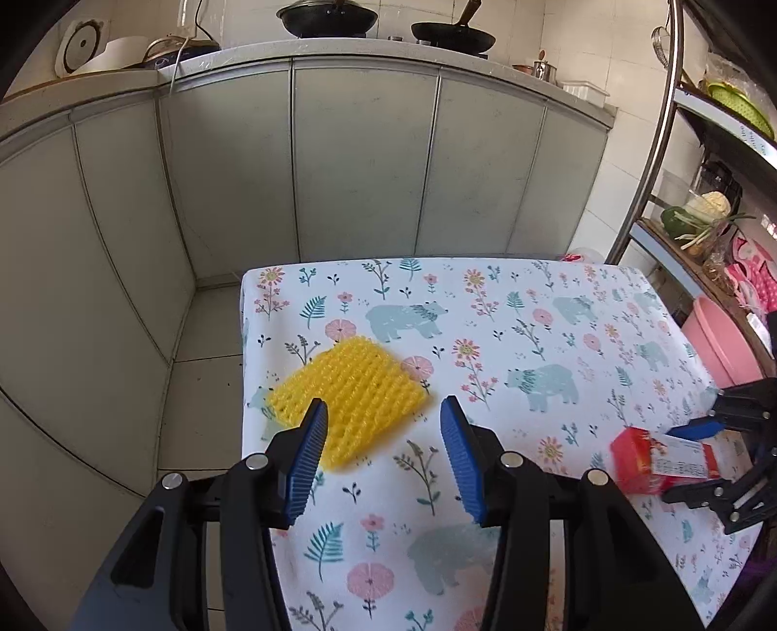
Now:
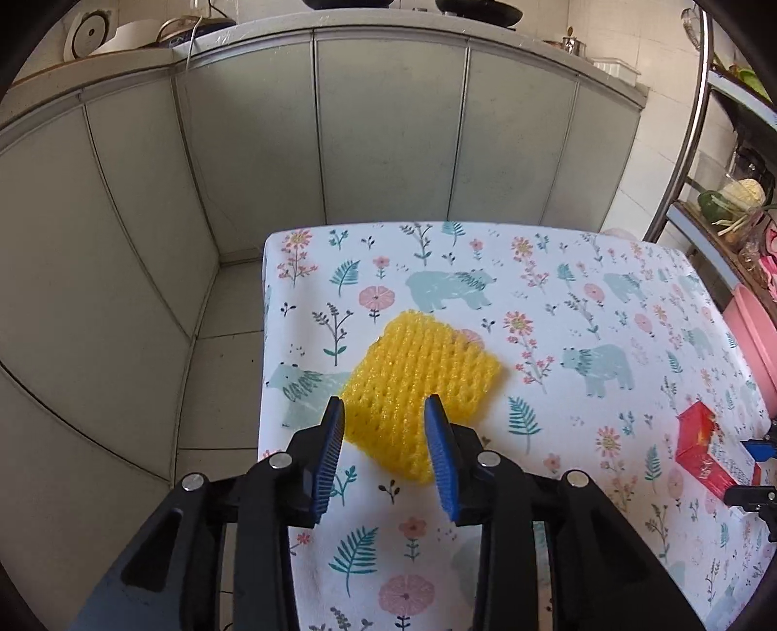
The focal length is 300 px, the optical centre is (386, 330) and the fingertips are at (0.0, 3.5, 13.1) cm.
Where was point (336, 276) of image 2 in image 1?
[305, 310]
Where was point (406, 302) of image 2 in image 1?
[366, 333]
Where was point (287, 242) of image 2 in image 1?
[262, 279]
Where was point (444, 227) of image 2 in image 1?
[402, 264]
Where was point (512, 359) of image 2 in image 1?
[458, 381]
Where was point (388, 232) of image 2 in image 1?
[352, 269]
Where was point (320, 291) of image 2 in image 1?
[292, 324]
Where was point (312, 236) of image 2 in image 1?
[284, 273]
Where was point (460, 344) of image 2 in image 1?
[393, 370]
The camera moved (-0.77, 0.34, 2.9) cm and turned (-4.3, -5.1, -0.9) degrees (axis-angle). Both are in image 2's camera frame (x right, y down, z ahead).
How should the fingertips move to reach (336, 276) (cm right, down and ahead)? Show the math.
Same point in image 1: (305, 310)
Lens distortion: small
With the camera's turn undone = (305, 310) rotated by (4.3, 5.1, 0.9) degrees = (333, 287)
Shift in y = 287 − 276 = 11 px
Pixels from centre = 287 − 330 = -43 px
Depth = (focal length × move down − pixels from centre × move ahead) ÷ shift = (300 × 0.34 − (-43) × 2.9) ÷ 11 = (102 − (-124.7)) ÷ 11 = 226.7 ÷ 11 = 20.6 cm
Right of the camera = (x − centre x) × depth ÷ focal length = (336 − 386) × 20.6 ÷ 300 = -3.4 cm
Down from the camera = (y − centre y) × depth ÷ focal length = (276 − 330) × 20.6 ÷ 300 = -3.7 cm
From the fingertips = (right, down, depth) − fingertips = (-3.4, -3.7, 20.6) − (0.0, 3.5, 13.1) = (-3.4, -7.2, 7.5) cm
Would the fingertips close on that exact spot? no
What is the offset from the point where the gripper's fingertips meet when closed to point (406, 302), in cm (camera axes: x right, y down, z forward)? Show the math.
Same point in image 1: (366, 333)
Lens distortion: small
With the camera's turn undone = (366, 333) rotated by (4.3, 5.1, 0.9) degrees = (393, 310)
Shift in x = 393 − 406 = -13 px
Pixels from centre = 393 − 386 = 7 px
Depth = (focal length × move right − pixels from centre × move ahead) ÷ shift = (300 × (-0.77) − 7 × 2.9) ÷ (-13) = (-231 − 20.3) ÷ (-13) = -251.3 ÷ (-13) = 19.3 cm
Right of the camera = (x − centre x) × depth ÷ focal length = (406 − 386) × 19.3 ÷ 300 = 1.3 cm
Down from the camera = (y − centre y) × depth ÷ focal length = (302 − 330) × 19.3 ÷ 300 = -1.8 cm
From the fingertips = (right, down, depth) − fingertips = (1.3, -1.8, 19.3) − (0.0, 3.5, 13.1) = (1.3, -5.3, 6.2) cm
Would the fingertips close on that exact spot? no
